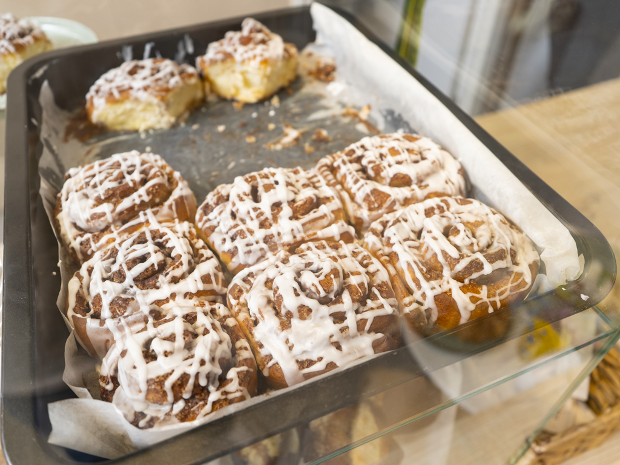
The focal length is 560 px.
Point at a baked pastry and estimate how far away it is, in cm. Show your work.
Position in the image: (452, 260)
Endpoints: (365, 246), (536, 273)
Apparent size = √((536 - 365)² + (273 - 246)²) = 173 px
True size ≈ 10.0 cm
Depth = focal length × true size / apparent size = 560 × 10.0 / 173 = 32.4 cm
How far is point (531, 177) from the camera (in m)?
0.370
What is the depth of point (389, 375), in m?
0.265
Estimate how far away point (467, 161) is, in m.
0.412
